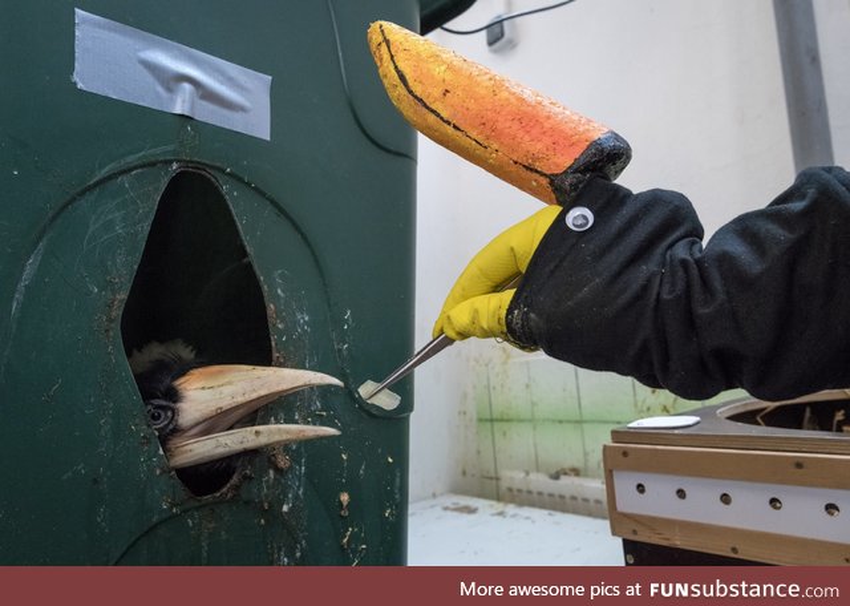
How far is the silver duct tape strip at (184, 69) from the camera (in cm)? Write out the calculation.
Opposite edges: (74, 47), (270, 115)
Physical size ≈ 19.0 cm
Size in the image = √((270 − 74)² + (115 − 47)²) = 207 px
Focal length ≈ 550 px
Distance = focal length × physical size ÷ size in the image = 550 × 19.0 ÷ 207 = 50.5 cm
